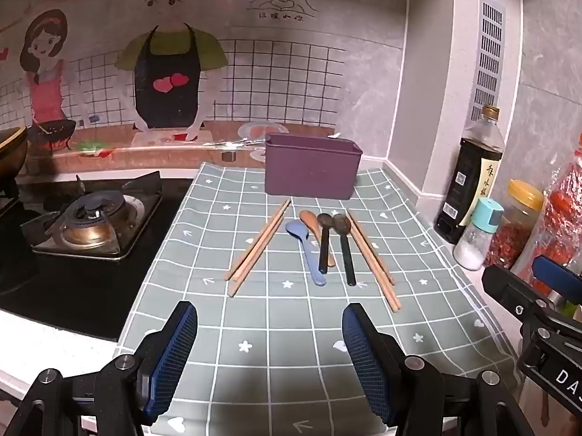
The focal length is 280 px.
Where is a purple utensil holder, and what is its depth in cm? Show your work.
Location: (301, 165)
Edges: (265, 163), (357, 169)
Size in the image = √((357 − 265)² + (169 − 163)²) = 92 px
Actual size ≈ 18.0 cm
Depth = focal length × actual size / size in the image = 280 × 18.0 / 92 = 54.8 cm
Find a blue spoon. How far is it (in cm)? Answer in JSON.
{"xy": [294, 227], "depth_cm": 45.9}
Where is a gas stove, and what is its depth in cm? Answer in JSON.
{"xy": [62, 254], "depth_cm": 35.4}
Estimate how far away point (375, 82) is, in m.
0.556
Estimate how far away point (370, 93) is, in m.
0.571
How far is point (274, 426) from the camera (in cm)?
19.3
